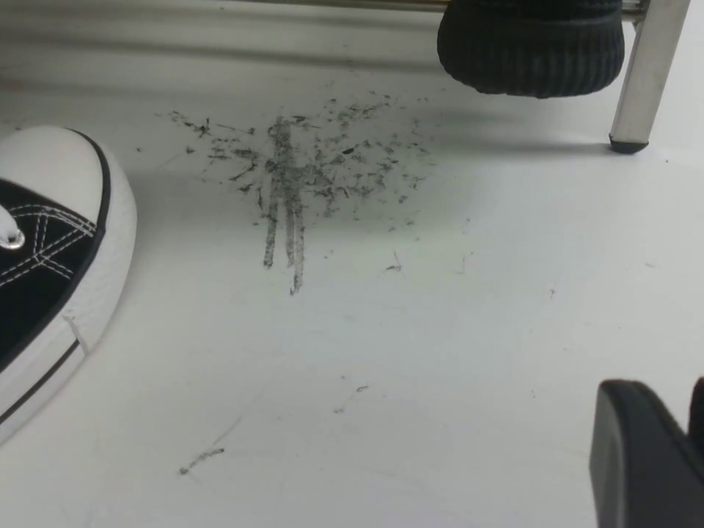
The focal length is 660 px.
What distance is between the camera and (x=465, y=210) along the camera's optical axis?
340 millimetres

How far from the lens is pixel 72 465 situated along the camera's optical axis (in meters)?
0.24

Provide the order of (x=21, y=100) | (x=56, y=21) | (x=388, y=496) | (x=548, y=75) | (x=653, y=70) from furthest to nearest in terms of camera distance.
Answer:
1. (x=56, y=21)
2. (x=21, y=100)
3. (x=653, y=70)
4. (x=548, y=75)
5. (x=388, y=496)

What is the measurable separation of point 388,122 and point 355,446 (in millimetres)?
224

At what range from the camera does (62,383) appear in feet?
0.87

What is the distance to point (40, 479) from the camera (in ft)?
0.78

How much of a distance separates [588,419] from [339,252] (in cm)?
13.6

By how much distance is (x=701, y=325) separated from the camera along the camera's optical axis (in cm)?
27.8

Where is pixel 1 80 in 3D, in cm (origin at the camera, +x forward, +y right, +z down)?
(44.8, -22.7, -11.9)

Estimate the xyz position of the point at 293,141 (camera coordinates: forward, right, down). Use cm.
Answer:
(39.1, -3.4, -7.2)

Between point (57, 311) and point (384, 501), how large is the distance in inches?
5.49

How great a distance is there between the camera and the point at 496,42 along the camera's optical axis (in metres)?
0.28

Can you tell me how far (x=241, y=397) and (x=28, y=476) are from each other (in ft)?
0.25

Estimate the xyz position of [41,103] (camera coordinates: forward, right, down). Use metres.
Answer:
(0.425, -0.191, -0.099)

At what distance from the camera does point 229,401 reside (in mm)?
258

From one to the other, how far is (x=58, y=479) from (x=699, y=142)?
14.45 inches

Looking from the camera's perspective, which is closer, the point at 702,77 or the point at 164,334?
the point at 164,334

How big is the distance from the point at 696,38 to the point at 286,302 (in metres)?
0.39

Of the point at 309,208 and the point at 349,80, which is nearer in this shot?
the point at 309,208

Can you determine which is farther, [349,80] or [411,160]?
[349,80]

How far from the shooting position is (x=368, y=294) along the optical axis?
29.8cm

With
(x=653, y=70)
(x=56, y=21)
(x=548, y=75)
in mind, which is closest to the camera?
(x=548, y=75)

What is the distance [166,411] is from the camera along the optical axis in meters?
0.26
